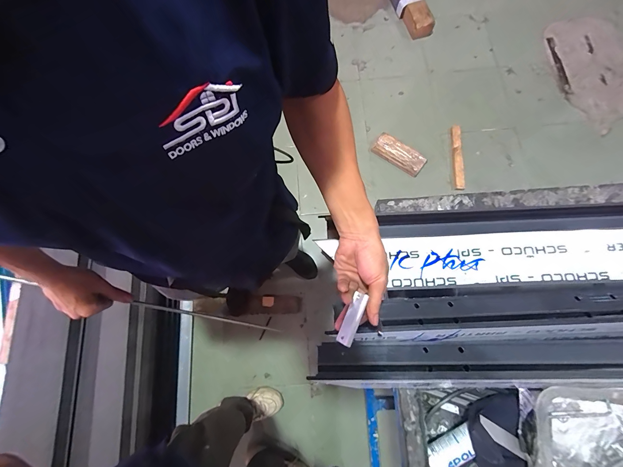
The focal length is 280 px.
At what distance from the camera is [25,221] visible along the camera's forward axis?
20.1cm

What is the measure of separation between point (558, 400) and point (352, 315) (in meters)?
0.474

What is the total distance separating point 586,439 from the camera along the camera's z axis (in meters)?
0.508

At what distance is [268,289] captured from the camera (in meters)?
1.382

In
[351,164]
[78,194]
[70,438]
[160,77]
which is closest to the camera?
[160,77]

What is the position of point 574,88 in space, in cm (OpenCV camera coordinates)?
(147.5, -81.1, 155.2)

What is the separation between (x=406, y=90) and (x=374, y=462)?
184.0cm

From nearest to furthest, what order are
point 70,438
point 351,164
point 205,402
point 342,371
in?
point 351,164 < point 342,371 < point 70,438 < point 205,402

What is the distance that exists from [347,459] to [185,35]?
1.540 m

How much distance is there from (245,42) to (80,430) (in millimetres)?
1336

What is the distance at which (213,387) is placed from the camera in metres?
1.325

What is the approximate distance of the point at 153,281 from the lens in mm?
519

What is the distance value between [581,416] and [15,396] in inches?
71.04

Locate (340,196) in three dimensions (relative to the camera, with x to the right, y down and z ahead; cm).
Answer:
(4.2, -5.3, 39.5)

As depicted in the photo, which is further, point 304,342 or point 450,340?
point 304,342

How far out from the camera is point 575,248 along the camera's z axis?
496 mm

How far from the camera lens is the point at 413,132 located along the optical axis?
1595 mm

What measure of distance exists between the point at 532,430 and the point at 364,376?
32.3 centimetres

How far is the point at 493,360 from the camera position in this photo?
487mm

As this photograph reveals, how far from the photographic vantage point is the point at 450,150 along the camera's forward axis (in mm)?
1497

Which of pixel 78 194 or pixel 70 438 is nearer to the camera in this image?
pixel 78 194

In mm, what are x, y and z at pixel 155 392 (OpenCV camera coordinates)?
(-627, 637, 1112)

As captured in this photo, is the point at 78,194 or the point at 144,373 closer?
the point at 78,194
